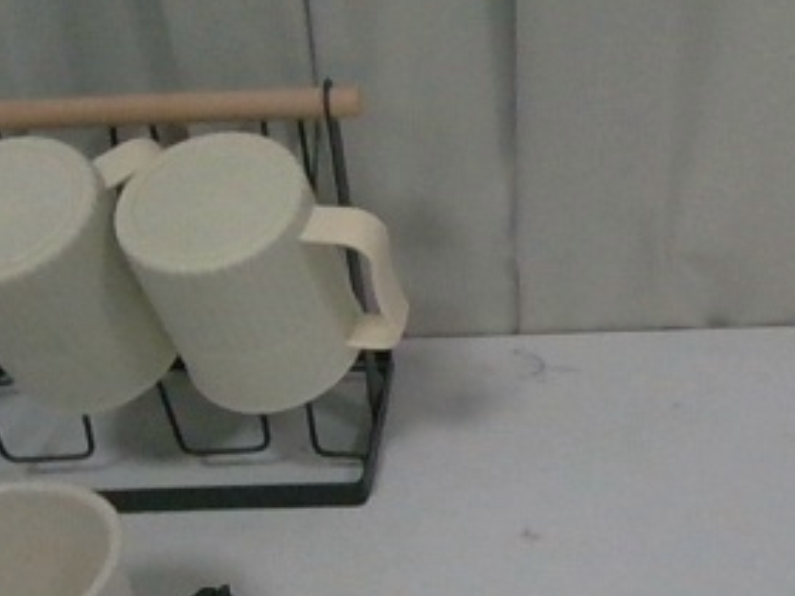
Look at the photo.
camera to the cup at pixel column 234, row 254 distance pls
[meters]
The distance between the lens and the cup at pixel column 234, row 254 is 0.421 m.
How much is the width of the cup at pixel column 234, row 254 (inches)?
A gripper closing on the cup at pixel column 234, row 254 needs an opening of about 3.4 in.
